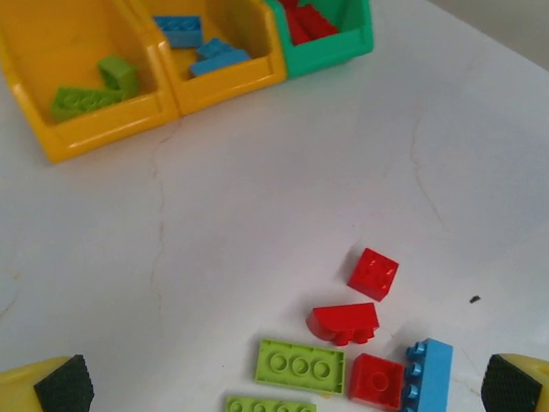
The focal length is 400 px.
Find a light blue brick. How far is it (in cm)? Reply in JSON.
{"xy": [428, 385], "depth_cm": 27.4}
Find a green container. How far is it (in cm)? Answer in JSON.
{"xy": [329, 51], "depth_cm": 43.3}
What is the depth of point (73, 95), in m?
0.378
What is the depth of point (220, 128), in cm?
40.9
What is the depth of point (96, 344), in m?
0.292
